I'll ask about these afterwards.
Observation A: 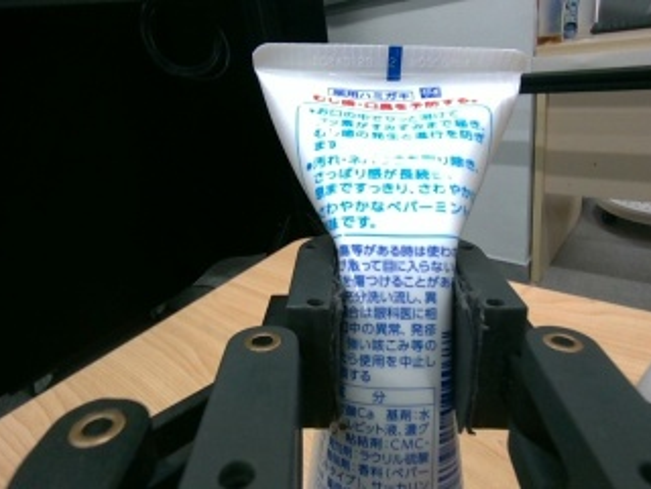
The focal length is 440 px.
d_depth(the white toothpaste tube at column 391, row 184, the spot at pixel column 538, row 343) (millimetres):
21
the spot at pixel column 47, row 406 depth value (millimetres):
392
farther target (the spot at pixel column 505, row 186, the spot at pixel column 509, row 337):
spot at pixel column 505, row 186
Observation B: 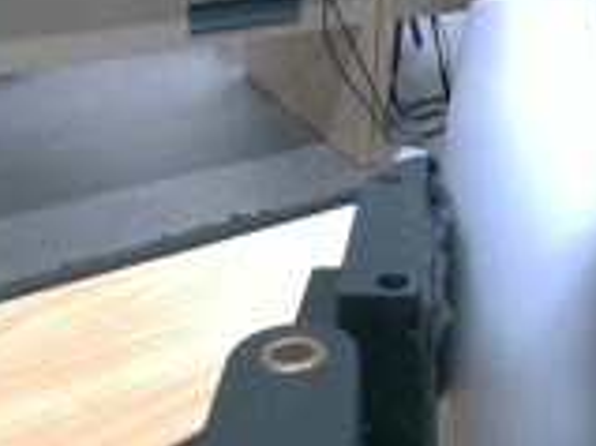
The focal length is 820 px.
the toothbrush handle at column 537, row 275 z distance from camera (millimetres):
92
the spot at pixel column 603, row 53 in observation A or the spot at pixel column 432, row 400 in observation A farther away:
spot at pixel column 603, row 53 in observation A
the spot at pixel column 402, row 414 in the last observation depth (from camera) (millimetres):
77
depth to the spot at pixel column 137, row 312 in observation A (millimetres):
1182
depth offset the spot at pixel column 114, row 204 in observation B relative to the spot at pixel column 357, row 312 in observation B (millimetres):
1525
